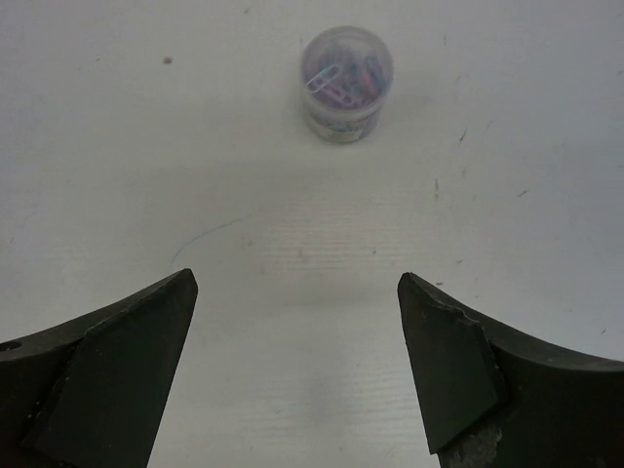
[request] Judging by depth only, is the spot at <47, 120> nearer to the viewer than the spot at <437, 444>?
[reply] No.
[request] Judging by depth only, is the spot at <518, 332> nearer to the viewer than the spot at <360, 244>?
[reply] Yes.
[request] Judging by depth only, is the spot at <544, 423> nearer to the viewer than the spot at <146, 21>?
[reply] Yes.
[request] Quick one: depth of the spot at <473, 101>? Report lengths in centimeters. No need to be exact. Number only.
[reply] 29
